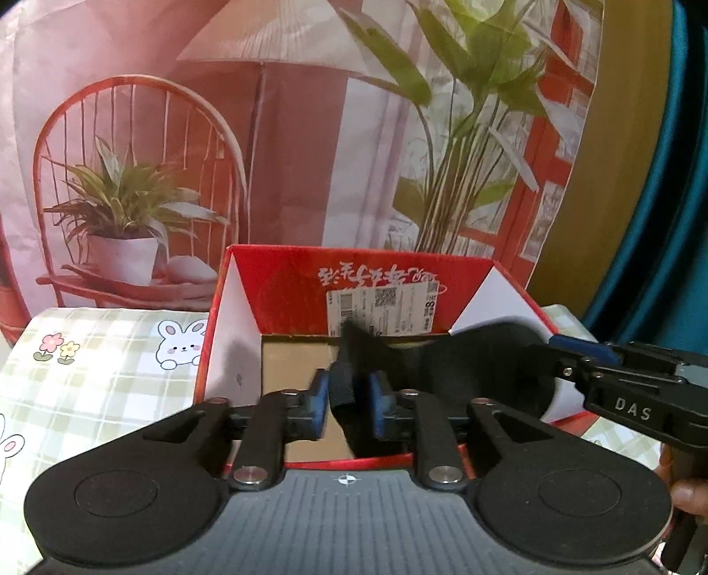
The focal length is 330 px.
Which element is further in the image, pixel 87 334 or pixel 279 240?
pixel 279 240

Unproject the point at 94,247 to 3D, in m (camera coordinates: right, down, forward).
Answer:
(-0.435, -0.078, 0.439)

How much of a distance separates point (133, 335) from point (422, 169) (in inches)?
18.50

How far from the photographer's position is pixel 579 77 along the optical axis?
1.149 feet

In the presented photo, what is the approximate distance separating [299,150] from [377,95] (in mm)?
137

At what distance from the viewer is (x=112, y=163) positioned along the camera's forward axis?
371 mm

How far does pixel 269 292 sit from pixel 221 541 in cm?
33.9

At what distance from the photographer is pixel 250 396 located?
10.98 inches

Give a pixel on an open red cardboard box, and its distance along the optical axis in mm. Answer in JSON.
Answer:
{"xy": [398, 282], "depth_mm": 383}

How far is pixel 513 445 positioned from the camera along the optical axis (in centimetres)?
6.2

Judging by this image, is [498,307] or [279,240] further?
[279,240]

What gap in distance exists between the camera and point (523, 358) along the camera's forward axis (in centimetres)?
16.8

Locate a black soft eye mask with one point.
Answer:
[459,367]

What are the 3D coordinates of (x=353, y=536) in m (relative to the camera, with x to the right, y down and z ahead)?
(0.001, 0.040, 0.043)

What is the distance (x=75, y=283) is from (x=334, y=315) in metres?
0.514

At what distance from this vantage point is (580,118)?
39.5cm

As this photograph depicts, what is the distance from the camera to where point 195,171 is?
41.4cm

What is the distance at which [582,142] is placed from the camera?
43.9 centimetres

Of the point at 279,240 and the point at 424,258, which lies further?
the point at 279,240
